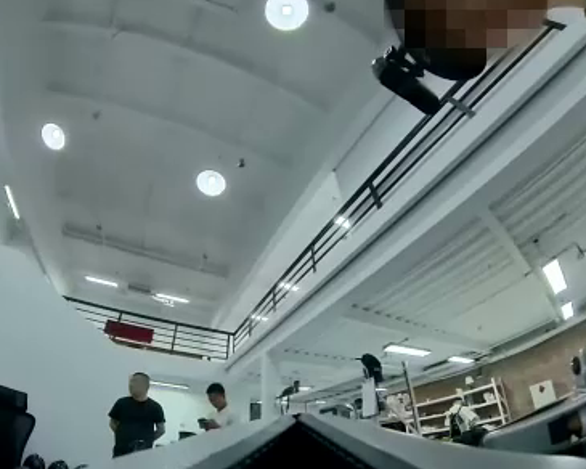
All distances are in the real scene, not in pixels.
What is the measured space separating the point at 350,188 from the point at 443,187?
1819 mm

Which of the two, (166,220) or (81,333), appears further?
(166,220)

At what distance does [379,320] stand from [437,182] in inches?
77.84

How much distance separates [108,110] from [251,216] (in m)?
3.766

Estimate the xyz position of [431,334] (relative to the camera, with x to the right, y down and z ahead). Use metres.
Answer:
(2.355, 1.578, 3.512)

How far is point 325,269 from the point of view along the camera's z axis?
2.659 metres

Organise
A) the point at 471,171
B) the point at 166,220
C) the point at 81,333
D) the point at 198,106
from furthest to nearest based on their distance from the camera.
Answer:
the point at 166,220 > the point at 198,106 > the point at 81,333 > the point at 471,171

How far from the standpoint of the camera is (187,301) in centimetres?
803.4

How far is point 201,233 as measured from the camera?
243.06 inches

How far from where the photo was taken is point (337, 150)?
3.971 m

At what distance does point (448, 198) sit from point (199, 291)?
7.729 meters

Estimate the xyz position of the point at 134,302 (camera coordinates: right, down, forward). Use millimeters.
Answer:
(-5775, 2205, 7557)

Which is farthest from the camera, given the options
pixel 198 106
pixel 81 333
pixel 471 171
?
pixel 198 106

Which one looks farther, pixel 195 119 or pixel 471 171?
pixel 195 119

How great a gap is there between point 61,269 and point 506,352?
1322.8 centimetres

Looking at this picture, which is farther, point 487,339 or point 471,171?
point 487,339

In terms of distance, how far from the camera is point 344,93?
4197mm

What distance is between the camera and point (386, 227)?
2.162 meters

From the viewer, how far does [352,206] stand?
329.6cm

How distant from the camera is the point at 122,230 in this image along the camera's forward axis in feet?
19.048

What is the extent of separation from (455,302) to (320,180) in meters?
2.882

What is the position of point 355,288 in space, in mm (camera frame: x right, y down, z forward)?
(622, 514, 2310)

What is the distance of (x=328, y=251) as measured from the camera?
3305 millimetres
